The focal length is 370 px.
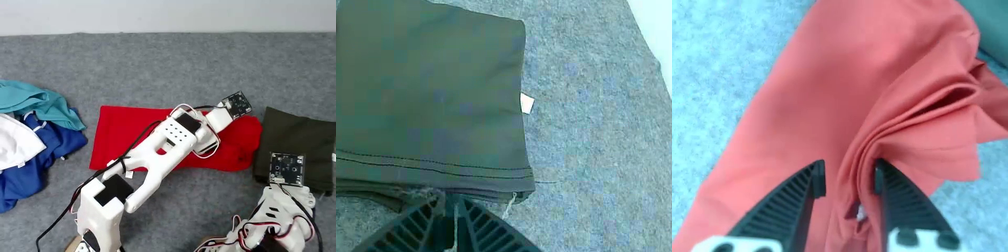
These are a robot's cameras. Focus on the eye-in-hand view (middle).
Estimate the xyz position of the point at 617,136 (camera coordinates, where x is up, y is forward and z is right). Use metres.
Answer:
(-0.011, 0.393, 0.118)

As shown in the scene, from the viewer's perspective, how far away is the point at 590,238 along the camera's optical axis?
0.319 metres

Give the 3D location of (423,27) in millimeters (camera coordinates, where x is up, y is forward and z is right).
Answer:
(75, 282, -62)

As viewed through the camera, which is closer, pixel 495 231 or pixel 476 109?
pixel 495 231

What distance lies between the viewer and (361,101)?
0.745 ft

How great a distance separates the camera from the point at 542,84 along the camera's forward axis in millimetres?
363

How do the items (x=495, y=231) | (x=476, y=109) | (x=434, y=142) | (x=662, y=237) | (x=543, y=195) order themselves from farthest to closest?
(x=662, y=237) > (x=543, y=195) > (x=476, y=109) > (x=434, y=142) > (x=495, y=231)

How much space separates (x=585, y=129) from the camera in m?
0.371

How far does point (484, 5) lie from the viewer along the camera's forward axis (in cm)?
36.3

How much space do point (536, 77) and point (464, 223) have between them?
26.3 cm

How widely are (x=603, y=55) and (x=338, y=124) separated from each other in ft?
1.046

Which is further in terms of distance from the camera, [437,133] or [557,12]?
[557,12]

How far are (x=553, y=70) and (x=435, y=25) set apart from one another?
0.140 m

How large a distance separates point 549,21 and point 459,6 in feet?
0.357

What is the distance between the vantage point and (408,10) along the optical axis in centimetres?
28.4

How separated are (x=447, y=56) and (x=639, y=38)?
0.306 meters

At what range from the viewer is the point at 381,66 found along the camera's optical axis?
9.76 inches

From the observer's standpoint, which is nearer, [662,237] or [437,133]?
[437,133]

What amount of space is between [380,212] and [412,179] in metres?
0.036

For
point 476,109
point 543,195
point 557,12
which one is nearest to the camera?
point 476,109

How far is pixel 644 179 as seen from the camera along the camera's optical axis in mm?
389

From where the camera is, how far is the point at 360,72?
237 mm

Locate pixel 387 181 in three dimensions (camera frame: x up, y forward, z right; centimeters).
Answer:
(-3.2, 20.7, -6.7)
